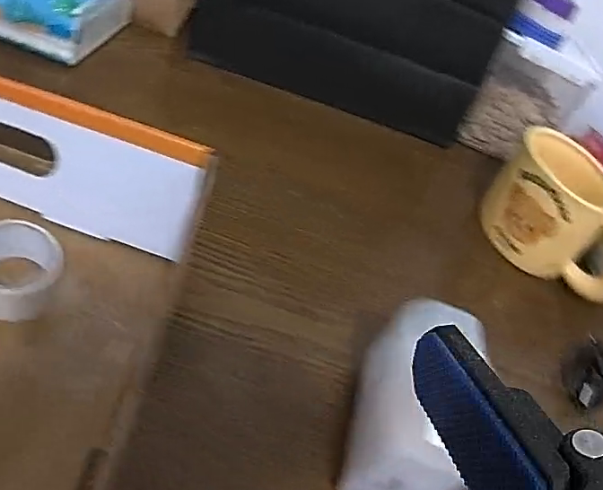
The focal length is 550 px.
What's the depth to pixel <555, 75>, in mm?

428 millimetres

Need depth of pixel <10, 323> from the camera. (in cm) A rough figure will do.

23 centimetres

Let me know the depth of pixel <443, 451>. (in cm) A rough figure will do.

20 centimetres

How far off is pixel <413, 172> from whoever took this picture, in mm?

437 millimetres

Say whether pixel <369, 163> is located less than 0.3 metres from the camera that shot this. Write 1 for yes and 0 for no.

0

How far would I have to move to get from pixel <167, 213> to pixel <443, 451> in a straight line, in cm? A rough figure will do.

17 centimetres

